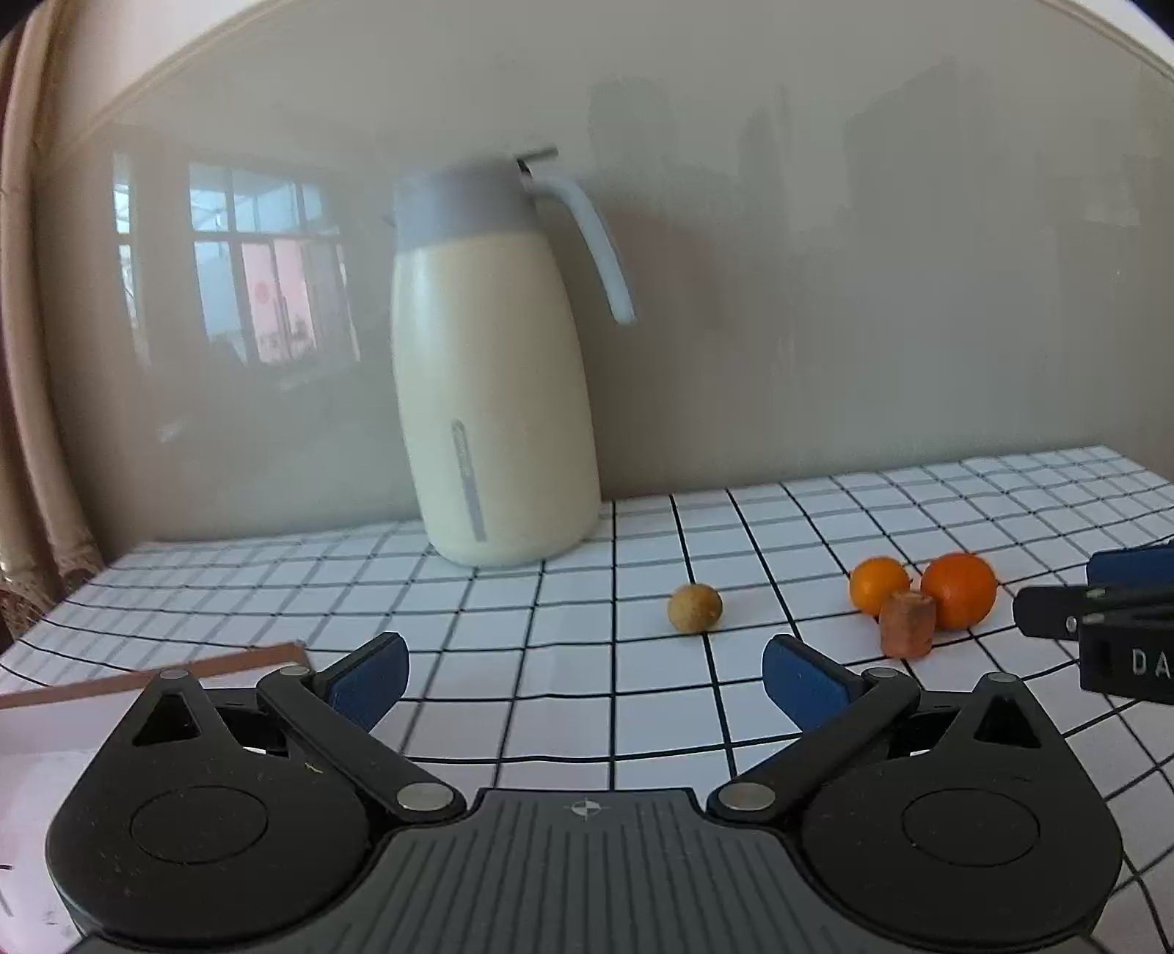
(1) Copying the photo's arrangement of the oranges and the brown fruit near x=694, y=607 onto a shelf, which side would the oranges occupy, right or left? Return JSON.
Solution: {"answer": "right"}
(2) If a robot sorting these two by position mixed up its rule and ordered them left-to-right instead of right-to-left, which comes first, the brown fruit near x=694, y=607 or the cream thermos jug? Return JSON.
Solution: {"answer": "the cream thermos jug"}
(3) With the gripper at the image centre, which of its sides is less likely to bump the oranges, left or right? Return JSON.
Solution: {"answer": "left"}
